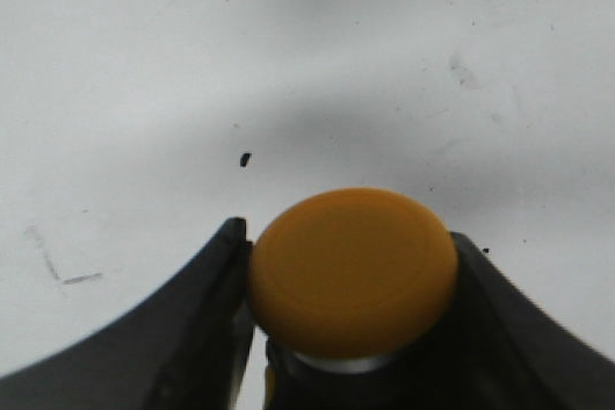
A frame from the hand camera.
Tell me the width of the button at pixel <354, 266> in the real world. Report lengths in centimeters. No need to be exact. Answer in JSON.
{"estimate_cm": 4}
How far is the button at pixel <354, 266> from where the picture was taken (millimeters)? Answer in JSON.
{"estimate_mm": 102}
